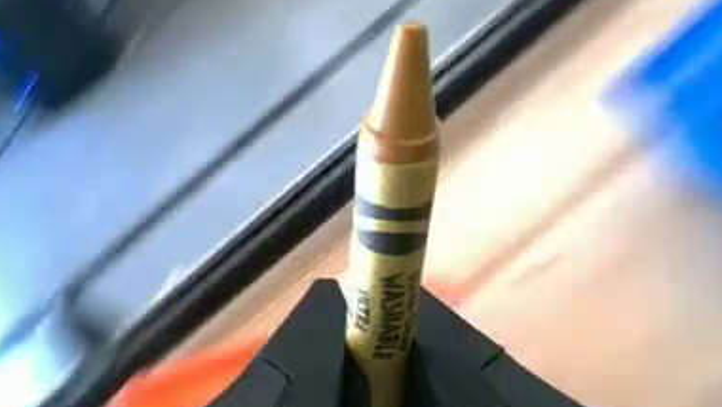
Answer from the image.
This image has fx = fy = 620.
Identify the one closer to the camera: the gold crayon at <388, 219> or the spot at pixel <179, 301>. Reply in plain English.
The gold crayon at <388, 219>.
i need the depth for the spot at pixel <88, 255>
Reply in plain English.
Roughly 74.9 inches from the viewpoint.
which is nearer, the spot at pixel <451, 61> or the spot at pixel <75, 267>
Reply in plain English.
The spot at pixel <451, 61>.
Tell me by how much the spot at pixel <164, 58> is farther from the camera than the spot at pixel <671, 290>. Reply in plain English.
Something like 86.6 inches.
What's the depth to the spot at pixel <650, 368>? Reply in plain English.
The camera is 9.3 inches from the spot at pixel <650, 368>.
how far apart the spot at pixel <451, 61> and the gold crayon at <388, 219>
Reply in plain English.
Looks like 11.7 inches.
